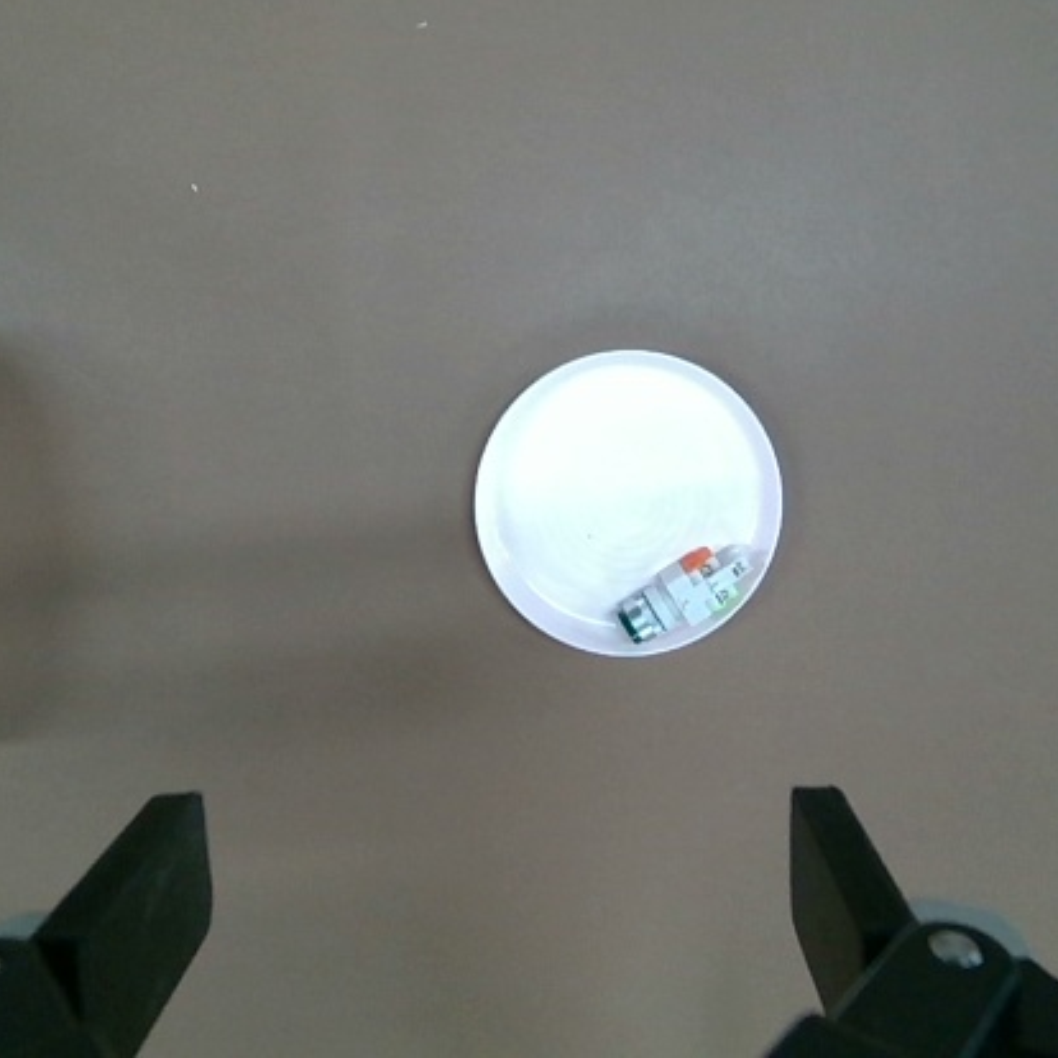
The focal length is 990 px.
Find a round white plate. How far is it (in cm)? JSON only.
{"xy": [599, 458], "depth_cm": 60.8}
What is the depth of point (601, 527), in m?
0.611
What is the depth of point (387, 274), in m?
0.600
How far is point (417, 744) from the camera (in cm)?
62.1
